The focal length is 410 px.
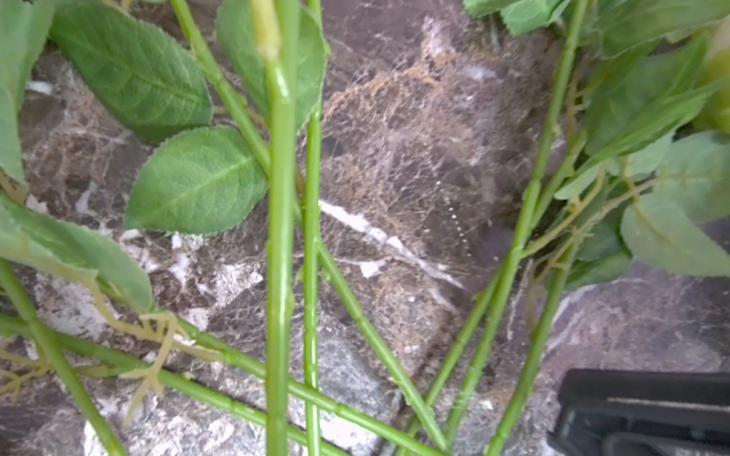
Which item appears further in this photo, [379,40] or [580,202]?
[580,202]

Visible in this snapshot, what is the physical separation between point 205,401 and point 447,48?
0.578 feet

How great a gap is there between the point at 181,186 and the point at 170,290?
1.71 inches

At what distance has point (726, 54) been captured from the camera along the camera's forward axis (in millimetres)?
215

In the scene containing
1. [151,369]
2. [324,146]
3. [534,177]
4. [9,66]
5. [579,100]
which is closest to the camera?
[9,66]

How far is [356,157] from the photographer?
7.09 inches

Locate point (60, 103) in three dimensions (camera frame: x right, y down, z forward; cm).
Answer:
(-10.9, -4.3, 13.1)

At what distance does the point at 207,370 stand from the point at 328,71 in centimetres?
12.5

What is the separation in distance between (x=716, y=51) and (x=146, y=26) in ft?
0.753

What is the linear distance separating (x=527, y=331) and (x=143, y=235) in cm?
17.9

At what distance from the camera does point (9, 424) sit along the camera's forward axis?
11.4 centimetres

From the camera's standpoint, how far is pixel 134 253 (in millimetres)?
137

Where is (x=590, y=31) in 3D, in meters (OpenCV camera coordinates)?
(0.093, -0.078, 0.214)

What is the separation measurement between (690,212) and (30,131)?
288 mm

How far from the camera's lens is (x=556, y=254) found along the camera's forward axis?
0.697 feet

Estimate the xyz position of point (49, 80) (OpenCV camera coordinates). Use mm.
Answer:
(-112, -50, 130)

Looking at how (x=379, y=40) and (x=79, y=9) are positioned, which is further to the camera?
(x=379, y=40)

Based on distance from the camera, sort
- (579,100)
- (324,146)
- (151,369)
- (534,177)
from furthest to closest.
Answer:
(579,100), (534,177), (324,146), (151,369)

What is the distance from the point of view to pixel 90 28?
4.67 inches

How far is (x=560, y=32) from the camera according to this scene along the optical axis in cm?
22.4

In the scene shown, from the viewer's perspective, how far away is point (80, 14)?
4.64 inches

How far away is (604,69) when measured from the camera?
218 mm

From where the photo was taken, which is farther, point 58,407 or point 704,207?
point 704,207
